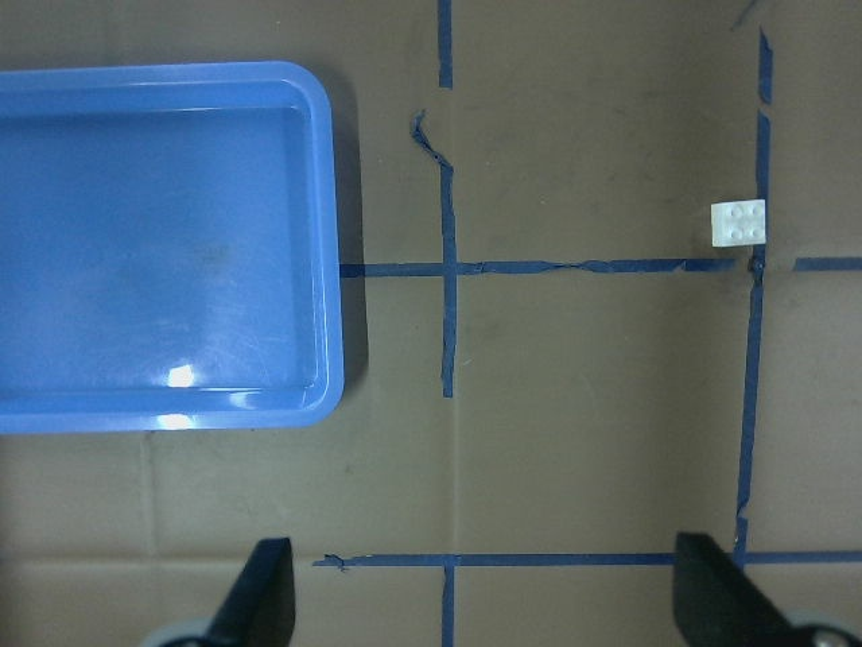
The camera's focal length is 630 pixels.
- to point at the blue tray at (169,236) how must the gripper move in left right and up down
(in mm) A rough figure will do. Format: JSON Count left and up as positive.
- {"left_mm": 218, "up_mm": 88}
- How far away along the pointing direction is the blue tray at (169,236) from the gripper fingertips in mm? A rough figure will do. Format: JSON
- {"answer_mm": 335}
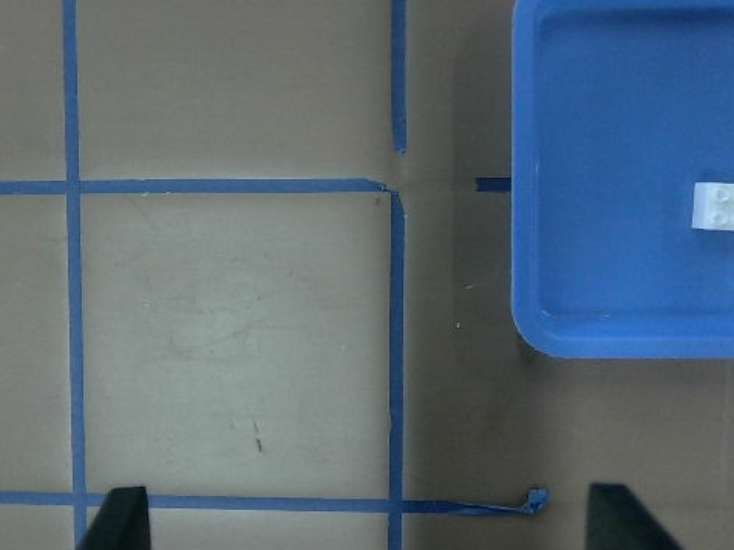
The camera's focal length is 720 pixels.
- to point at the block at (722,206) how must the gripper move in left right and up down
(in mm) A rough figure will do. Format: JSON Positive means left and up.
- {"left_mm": -263, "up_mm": 40}
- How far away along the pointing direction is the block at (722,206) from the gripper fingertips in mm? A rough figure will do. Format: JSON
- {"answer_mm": 339}
